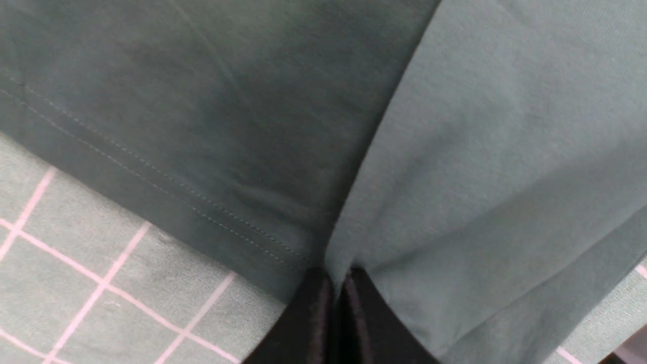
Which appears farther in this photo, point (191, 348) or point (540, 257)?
point (191, 348)

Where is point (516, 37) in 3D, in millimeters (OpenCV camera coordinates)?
(62, -48, 148)

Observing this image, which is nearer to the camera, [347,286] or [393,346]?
[393,346]

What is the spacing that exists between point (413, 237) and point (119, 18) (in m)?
0.126

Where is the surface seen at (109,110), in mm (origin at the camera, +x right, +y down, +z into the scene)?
(-77, -28, 163)

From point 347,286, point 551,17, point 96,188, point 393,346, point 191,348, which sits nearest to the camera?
point 393,346

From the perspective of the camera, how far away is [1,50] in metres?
0.155

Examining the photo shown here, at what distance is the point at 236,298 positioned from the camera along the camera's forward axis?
0.627 feet

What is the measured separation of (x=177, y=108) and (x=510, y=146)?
0.117m

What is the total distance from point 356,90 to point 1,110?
0.414ft

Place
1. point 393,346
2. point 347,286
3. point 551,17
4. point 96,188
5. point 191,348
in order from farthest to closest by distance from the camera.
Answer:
point 191,348, point 96,188, point 551,17, point 347,286, point 393,346

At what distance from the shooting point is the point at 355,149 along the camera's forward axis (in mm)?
170

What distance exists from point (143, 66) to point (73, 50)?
0.023 meters

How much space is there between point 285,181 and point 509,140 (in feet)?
0.267

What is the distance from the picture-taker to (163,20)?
0.154 metres

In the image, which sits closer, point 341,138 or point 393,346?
point 393,346

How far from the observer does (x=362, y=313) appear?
91mm

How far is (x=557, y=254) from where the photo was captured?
17.7 cm

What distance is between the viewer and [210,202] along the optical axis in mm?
176

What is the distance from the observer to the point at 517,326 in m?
0.189

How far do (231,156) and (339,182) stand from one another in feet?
0.137

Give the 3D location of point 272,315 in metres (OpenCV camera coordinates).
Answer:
(-0.023, 0.054, 0.194)

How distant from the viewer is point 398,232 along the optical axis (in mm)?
165
